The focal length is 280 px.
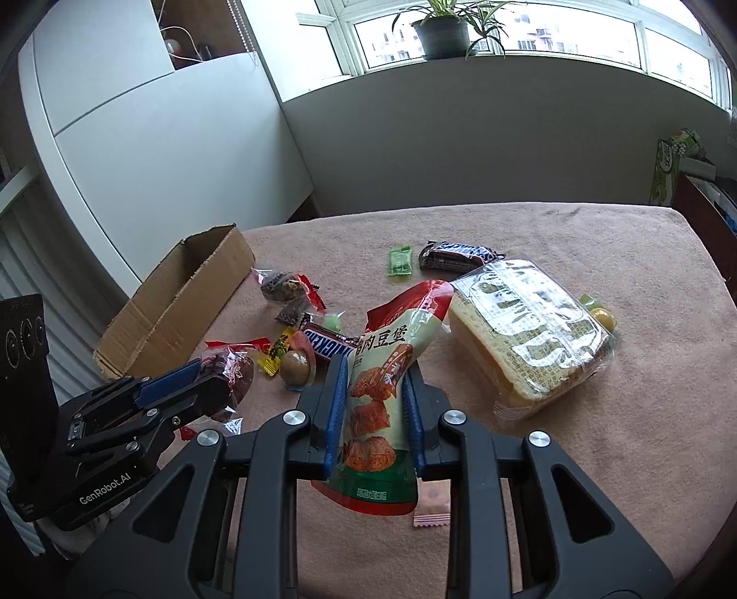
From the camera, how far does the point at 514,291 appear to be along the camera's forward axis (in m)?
0.18

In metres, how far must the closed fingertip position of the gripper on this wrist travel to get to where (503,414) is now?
0.08

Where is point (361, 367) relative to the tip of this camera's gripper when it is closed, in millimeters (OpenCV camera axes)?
(-4, -8, -25)

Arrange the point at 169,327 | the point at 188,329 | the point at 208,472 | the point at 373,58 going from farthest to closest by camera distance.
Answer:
the point at 373,58
the point at 188,329
the point at 169,327
the point at 208,472

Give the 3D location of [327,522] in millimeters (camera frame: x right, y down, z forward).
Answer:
(-26, 145, 133)

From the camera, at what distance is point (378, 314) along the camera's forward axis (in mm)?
126

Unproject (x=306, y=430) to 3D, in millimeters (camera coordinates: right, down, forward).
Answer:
(-18, 41, 74)

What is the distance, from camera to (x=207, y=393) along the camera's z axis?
0.13 metres

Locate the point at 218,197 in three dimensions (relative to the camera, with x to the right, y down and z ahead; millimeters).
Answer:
(-343, -211, 552)

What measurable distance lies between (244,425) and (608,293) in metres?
0.33

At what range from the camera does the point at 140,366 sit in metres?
0.21

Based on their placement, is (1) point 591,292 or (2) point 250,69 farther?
(2) point 250,69

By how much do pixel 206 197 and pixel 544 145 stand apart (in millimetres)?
835

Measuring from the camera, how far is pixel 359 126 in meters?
0.70

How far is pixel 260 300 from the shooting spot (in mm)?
318

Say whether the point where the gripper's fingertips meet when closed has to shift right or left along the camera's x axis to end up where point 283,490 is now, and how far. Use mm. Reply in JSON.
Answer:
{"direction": "left", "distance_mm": 21}

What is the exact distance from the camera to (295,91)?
0.74 meters

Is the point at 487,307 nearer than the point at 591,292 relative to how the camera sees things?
Yes

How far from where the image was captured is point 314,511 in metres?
0.14

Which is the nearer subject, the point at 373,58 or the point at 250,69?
the point at 250,69

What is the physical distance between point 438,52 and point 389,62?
84.6 cm

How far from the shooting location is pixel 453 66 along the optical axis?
0.51 m

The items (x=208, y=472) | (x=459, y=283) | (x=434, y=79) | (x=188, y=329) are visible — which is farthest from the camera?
(x=434, y=79)

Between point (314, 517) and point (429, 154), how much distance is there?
79.3 centimetres

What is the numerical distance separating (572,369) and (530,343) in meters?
0.03

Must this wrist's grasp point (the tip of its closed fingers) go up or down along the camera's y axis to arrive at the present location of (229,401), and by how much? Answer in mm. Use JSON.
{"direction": "down", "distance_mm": 27}

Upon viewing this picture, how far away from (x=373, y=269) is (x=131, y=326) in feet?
1.25
